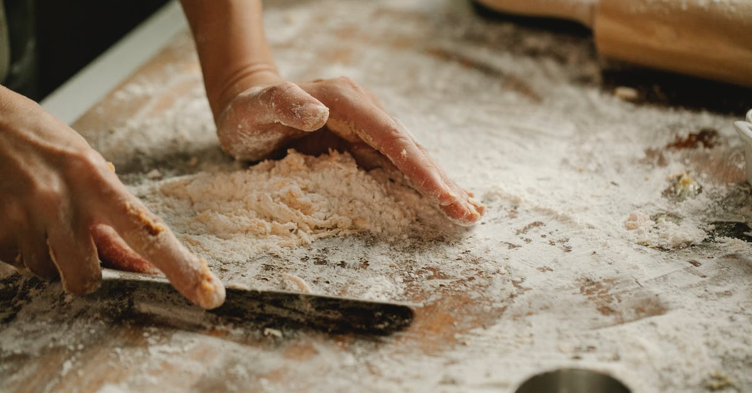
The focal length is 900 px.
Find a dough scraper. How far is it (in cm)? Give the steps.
Location: (273, 305)
Edge pixels: (101, 284), (410, 321)
Apparent size = √((410 - 101)² + (321 - 284)²) = 311 px
True size ≈ 18.5 cm
Depth = focal length · true size / apparent size = 900 · 18.5 / 311 = 53.5 cm
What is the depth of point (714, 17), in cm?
71.7
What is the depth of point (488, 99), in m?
0.78
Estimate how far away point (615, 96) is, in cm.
77.4
